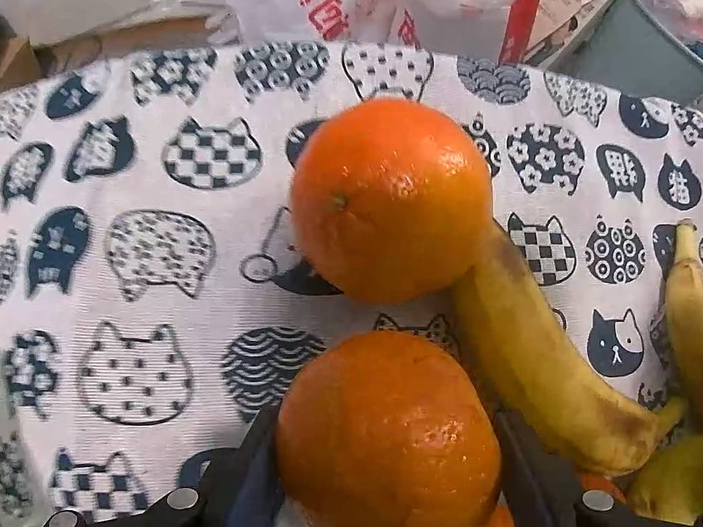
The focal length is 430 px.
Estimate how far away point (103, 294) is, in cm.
13.2
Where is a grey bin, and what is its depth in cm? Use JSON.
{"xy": [630, 53], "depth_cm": 51.7}
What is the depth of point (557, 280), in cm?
19.0
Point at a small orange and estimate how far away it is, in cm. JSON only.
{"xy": [391, 185], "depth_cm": 11.5}
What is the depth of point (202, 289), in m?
0.147
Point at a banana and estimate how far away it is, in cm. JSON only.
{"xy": [697, 325], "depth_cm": 17.6}
